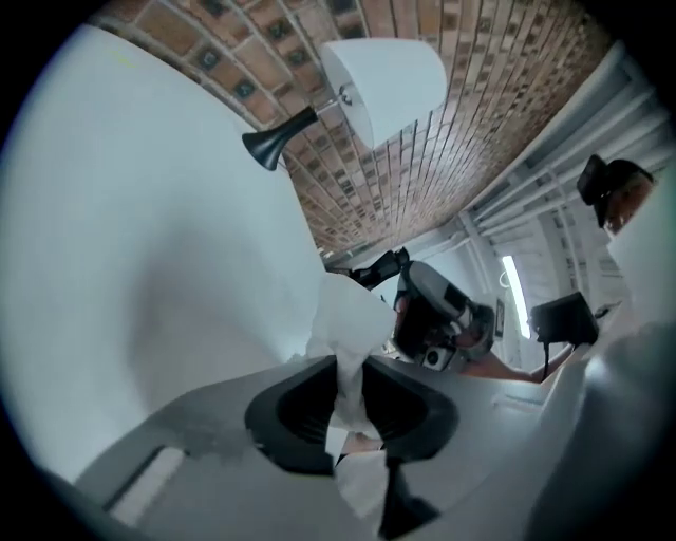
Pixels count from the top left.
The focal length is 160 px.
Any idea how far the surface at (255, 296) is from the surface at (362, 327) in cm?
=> ~11 centimetres.
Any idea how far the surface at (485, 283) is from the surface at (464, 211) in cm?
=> ~126 centimetres.
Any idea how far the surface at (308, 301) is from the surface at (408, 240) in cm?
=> ~301 centimetres.
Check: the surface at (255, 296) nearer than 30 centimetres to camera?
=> Yes.
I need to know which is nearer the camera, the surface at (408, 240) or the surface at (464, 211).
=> The surface at (464, 211).
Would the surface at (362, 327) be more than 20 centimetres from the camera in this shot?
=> No.
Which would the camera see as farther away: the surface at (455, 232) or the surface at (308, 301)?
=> The surface at (455, 232).
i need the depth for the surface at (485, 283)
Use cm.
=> ~217 centimetres.
